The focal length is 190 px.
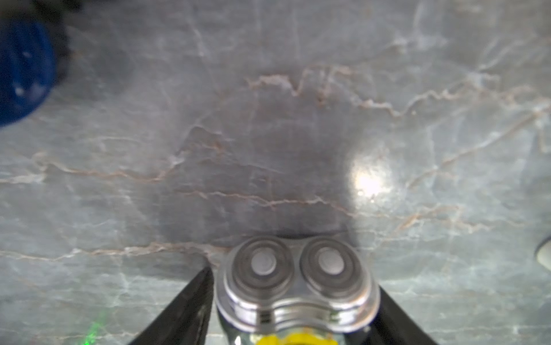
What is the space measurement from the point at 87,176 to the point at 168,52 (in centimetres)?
5.4

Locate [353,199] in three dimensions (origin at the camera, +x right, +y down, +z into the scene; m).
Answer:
(0.030, 0.011, 0.076)

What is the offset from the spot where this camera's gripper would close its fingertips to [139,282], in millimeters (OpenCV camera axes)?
(-70, 3, 2)

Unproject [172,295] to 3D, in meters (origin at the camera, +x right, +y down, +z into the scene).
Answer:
(-0.056, 0.062, 0.102)

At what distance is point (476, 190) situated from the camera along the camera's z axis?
75mm

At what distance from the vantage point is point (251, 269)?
0.07m

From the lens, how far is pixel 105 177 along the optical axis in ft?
0.23

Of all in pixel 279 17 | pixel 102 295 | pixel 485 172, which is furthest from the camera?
pixel 102 295

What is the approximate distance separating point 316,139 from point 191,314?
0.08 metres

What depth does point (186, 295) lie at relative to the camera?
7.4 cm

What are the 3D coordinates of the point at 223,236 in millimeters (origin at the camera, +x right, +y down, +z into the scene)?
(-23, 27, 83)

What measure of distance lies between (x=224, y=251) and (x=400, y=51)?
0.09 m

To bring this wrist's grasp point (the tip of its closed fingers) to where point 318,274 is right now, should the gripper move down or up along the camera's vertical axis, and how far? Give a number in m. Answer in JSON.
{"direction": "up", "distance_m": 0.018}

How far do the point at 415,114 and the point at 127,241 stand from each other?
122mm

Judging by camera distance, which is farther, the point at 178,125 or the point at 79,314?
the point at 79,314

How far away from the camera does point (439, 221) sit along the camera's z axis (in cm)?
8.2

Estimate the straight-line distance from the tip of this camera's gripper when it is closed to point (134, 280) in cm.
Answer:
7.2

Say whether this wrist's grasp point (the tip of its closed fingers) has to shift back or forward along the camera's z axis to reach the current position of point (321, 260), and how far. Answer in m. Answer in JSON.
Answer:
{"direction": "back", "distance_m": 0.027}

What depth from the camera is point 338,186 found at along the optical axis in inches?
2.89

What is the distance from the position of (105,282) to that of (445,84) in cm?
16.2

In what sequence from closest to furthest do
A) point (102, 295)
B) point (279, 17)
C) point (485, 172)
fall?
point (279, 17), point (485, 172), point (102, 295)

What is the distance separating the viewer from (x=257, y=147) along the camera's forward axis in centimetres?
6.6

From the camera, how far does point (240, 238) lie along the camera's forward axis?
8.4cm

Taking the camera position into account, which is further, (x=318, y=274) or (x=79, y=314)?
(x=79, y=314)

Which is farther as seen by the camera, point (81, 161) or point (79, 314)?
point (79, 314)

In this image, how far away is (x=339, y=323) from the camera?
60 mm

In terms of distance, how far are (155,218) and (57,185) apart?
1.41 inches
